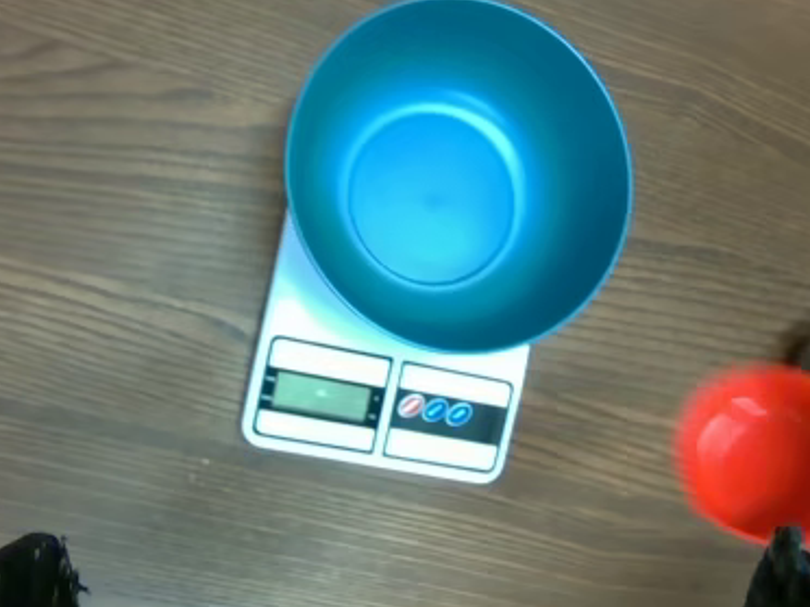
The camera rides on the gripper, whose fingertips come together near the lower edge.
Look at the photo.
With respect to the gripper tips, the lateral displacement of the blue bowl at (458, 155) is 2.0 centimeters to the right.
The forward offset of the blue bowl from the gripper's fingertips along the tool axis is 32.3 centimeters.
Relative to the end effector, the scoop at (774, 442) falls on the right.
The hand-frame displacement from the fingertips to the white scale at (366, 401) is 3.0 centimeters to the left, 13.9 centimeters down and 26.7 centimeters forward.
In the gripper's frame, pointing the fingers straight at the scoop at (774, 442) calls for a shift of 12.9 centimeters to the right and 7.8 centimeters down.
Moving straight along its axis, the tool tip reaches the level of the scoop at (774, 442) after 14.1 centimeters.
